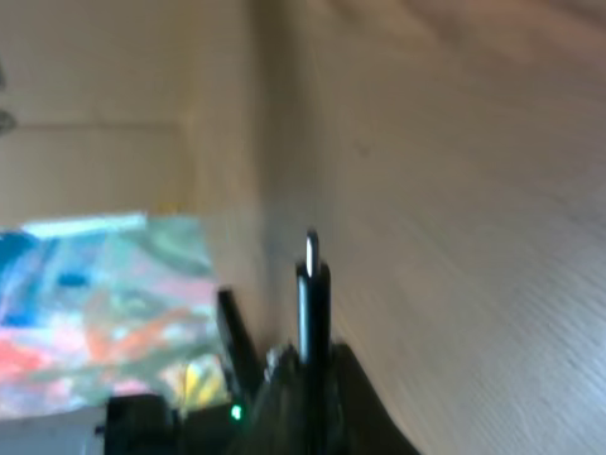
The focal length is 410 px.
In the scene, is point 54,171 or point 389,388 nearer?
point 389,388

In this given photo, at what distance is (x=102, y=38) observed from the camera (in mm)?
694

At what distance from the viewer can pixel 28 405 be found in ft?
3.478

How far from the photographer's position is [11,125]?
0.715m

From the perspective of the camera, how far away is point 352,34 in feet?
0.695

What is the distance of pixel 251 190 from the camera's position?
428 mm

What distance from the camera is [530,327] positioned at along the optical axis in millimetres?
132

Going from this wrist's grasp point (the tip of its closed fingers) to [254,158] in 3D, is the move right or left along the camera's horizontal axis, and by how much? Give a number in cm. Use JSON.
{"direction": "left", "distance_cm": 4.8}

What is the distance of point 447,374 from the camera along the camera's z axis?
0.564 ft

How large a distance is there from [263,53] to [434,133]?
0.233 meters

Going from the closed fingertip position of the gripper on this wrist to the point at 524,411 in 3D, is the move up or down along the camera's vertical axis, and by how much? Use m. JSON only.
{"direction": "down", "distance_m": 0.028}

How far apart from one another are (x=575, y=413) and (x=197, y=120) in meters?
0.674

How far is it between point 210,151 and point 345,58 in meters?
0.438

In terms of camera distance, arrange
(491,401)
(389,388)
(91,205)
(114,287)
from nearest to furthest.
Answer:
(491,401) → (389,388) → (91,205) → (114,287)

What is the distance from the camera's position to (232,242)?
1.781 ft

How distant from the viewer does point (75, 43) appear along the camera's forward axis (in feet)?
2.244

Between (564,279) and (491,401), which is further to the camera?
(491,401)

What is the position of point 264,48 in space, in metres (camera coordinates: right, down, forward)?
(-0.032, -0.151, 0.344)

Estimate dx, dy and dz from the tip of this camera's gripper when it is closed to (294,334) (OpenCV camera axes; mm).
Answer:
(-7, 57, 256)

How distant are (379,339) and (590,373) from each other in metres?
0.115

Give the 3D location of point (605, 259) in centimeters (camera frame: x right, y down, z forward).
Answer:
(8.0, 0.9, 10.8)

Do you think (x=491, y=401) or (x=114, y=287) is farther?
(x=114, y=287)

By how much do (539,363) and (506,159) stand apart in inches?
2.61

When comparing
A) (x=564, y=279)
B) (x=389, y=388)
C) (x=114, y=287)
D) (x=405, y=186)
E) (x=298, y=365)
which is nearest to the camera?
(x=298, y=365)

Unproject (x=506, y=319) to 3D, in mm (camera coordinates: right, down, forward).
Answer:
(70, 32, 140)

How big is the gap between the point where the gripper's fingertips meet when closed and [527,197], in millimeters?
89

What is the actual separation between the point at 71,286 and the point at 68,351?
0.682ft
